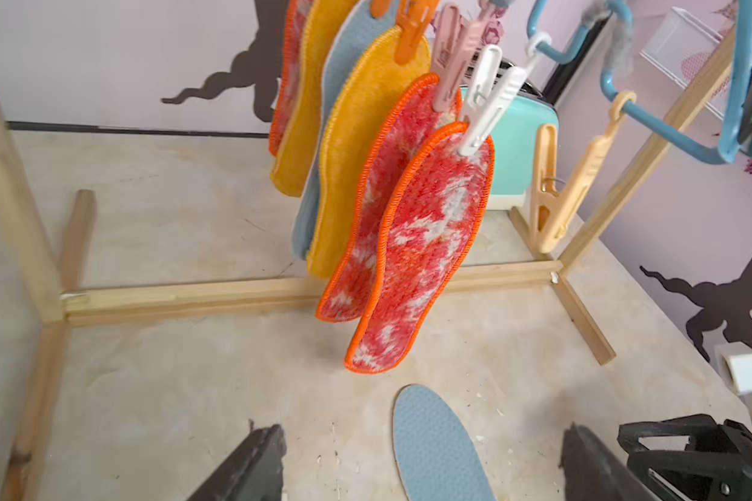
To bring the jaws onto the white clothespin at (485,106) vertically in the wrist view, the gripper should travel 4 cm up.
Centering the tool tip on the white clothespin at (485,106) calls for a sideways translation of 4 cm right.
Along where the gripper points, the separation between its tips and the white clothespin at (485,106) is 18 cm.
